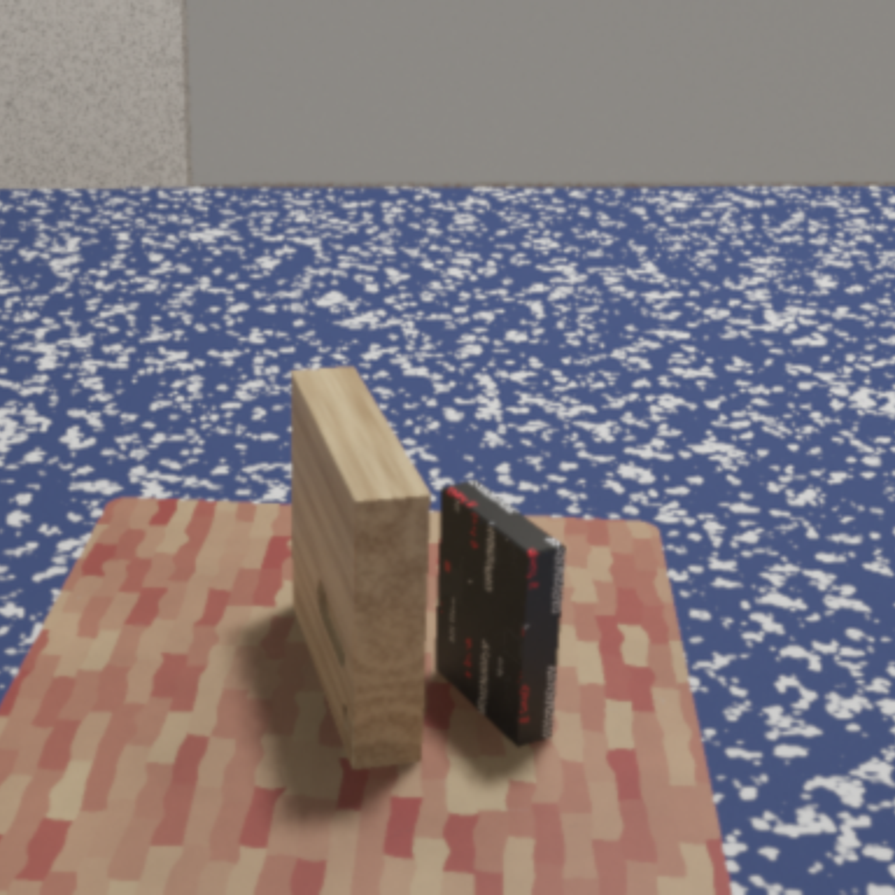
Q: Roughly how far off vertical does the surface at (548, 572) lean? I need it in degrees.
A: 0
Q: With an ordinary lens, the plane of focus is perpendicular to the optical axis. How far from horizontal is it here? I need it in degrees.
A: 66
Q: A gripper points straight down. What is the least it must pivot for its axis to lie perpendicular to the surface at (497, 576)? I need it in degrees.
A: 90
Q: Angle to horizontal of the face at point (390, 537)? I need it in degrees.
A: 90
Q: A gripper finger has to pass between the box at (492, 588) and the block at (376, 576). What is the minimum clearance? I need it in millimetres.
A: 19
